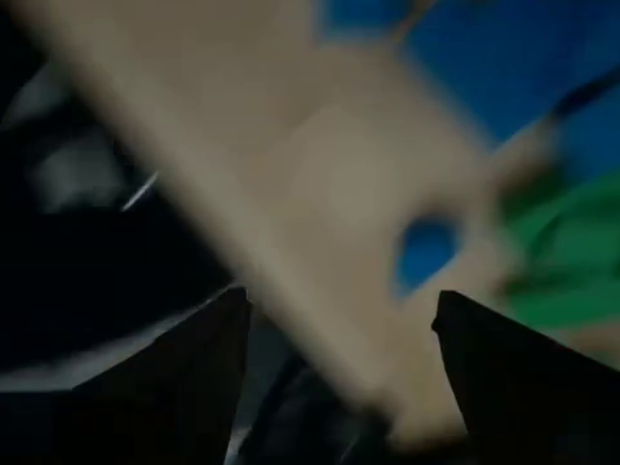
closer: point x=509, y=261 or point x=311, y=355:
Point x=509, y=261
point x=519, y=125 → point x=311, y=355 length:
21 cm
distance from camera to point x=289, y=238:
26 cm
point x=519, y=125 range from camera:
18 cm
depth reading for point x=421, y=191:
22 cm
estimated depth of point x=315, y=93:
21 cm
